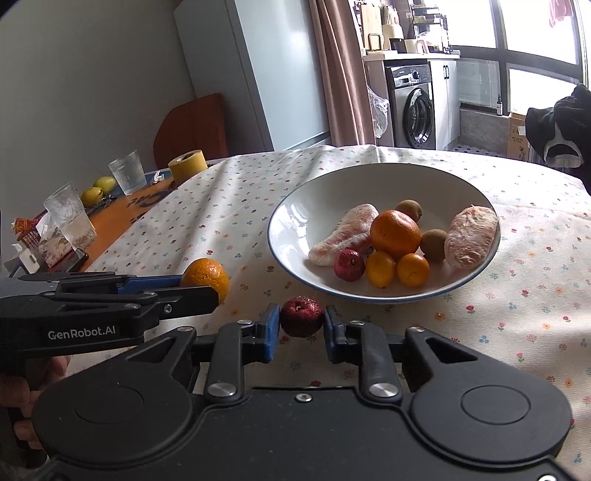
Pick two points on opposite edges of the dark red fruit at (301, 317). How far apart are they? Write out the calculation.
Actual size ≈ 2.0 cm
Edges: (301, 296), (301, 337)
Size in the image = 337 − 296 = 41 px
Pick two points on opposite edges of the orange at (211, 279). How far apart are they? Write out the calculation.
Actual size ≈ 3.3 cm
Edges: (186, 268), (229, 287)
Size in the image = √((229 − 186)² + (287 − 268)²) = 47 px
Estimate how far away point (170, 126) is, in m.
1.13
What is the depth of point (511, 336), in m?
0.14
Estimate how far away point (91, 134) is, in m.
0.91
